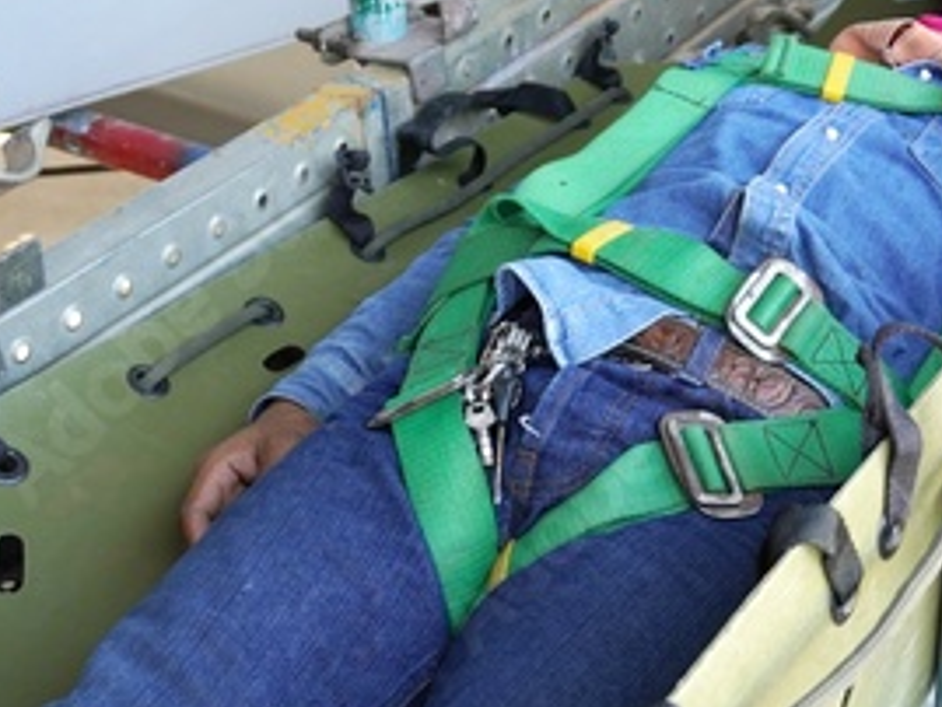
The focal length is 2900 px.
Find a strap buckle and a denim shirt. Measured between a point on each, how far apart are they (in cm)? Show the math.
Strap buckle: pixel (705, 463), depth ~ 163.6 cm
Denim shirt: pixel (751, 211), depth ~ 174.0 cm
Offset across the image ~ 15.3 cm
Depth offset = 174.0 - 163.6 = 10.4 cm
Straight-line distance = sqrt(offset across the image**2 + depth offset**2) = sqrt(15.3**2 + 10.4**2) = 18.5 cm
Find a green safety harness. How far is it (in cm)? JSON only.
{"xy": [702, 295], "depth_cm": 169.7}
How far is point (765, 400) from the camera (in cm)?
167.4
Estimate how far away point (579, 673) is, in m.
1.578
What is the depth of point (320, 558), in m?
1.646
